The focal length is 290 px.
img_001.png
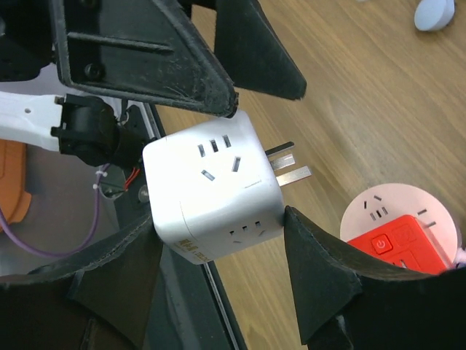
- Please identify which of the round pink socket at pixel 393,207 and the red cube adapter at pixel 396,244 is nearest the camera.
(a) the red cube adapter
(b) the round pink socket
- a
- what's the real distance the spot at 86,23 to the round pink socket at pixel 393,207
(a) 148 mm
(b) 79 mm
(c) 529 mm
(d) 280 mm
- d
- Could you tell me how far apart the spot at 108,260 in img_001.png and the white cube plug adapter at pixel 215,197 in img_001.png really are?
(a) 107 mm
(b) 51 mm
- b
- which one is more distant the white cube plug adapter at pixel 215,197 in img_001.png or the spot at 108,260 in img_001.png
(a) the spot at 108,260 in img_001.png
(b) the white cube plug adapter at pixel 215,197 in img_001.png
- b
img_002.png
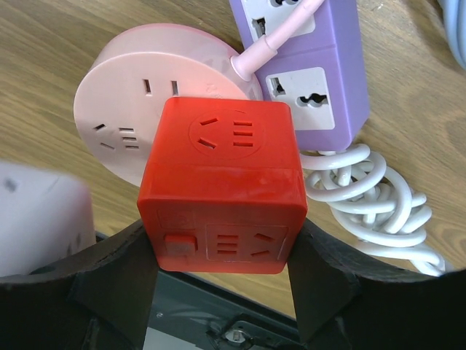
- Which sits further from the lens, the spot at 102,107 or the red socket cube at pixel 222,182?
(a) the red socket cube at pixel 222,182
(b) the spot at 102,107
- b
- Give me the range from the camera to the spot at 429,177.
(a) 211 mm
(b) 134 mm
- a
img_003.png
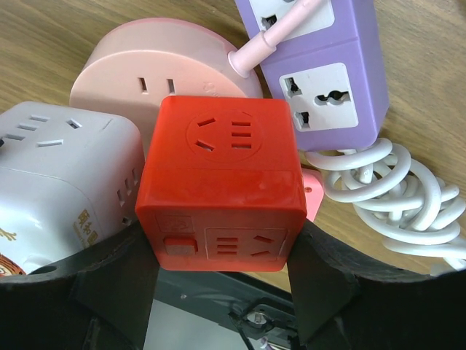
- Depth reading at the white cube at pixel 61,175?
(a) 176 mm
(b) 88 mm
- b
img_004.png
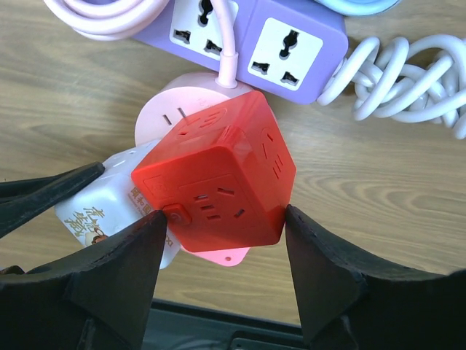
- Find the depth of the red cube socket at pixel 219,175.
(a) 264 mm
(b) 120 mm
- b
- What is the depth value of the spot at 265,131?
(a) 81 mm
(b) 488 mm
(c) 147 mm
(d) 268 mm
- c
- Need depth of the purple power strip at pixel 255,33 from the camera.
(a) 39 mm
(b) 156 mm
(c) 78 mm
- b
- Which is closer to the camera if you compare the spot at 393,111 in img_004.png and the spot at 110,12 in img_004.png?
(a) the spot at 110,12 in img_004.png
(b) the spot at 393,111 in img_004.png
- a
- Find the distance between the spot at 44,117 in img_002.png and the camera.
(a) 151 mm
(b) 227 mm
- b
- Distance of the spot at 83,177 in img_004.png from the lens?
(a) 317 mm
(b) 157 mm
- b
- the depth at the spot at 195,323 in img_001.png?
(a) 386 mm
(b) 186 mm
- a
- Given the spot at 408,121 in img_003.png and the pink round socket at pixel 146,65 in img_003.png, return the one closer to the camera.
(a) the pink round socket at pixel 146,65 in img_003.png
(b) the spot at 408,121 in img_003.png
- a
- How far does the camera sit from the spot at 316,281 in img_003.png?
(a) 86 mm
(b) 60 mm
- a
